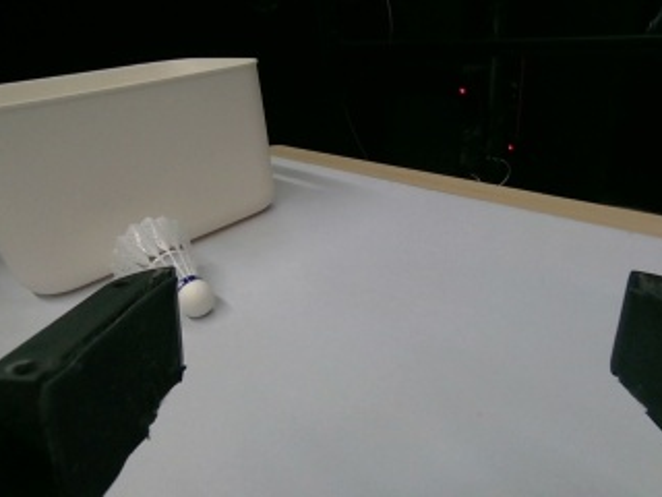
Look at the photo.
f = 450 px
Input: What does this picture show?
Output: It shows a white shuttlecock beside a white container on a pale tabletop, with dark gripper fingers at the sides of the view.
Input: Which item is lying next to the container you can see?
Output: A shuttlecock is lying next to the container.
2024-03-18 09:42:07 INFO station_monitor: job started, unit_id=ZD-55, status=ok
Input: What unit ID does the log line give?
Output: ZD-55
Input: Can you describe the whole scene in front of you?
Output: A pale work surface with a light tan edge holds a white open-topped container and a white shuttlecock with a blue band. Two dark gripper fingers reach in from the left and right. The background is very dark, apart from a couple of small red lights.
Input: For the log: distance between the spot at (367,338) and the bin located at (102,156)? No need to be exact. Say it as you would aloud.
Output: two hundred forty-three millimetres
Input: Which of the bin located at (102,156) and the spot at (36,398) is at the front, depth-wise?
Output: the spot at (36,398)
